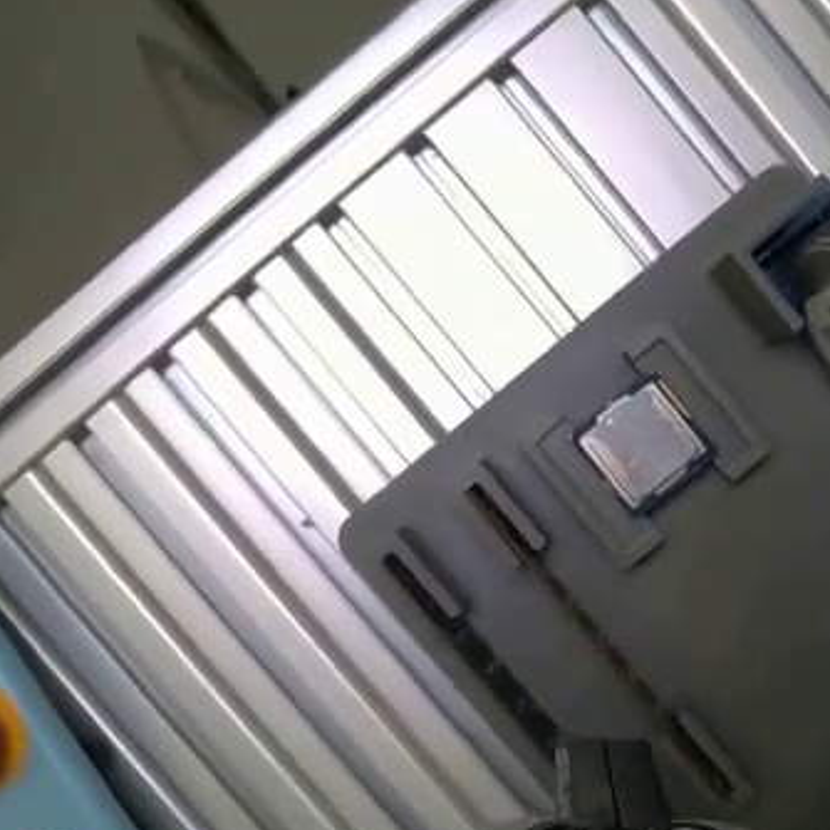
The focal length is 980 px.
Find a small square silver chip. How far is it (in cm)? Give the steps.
Pixel: (645, 447)
Opposite edges: (612, 403), (673, 484)
Apparent size = sqrt((673 - 612)**2 + (484 - 403)**2) = 101 px
Physical size ~ 3.4 cm
Distance = focal length * physical size / apparent size = 980 * 3.4 / 101 = 33.0 cm
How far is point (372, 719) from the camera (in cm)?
35.5
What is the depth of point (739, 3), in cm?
33.9
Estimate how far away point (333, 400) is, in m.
0.348
